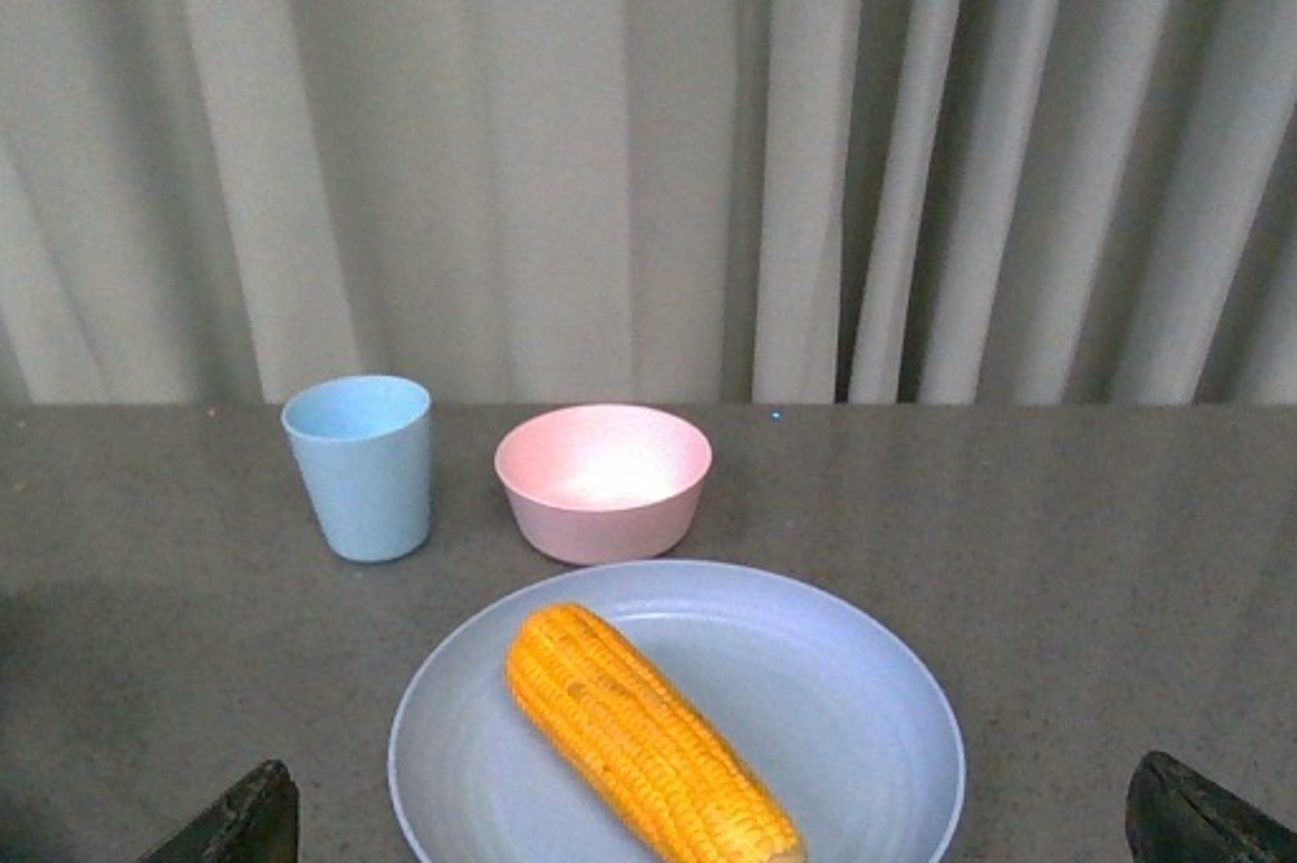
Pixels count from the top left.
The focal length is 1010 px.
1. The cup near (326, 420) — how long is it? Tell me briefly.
Best guess, 0.102 m.
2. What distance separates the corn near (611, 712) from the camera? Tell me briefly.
0.383 m, roughly.
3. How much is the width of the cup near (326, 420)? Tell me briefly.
I'd estimate 0.066 m.
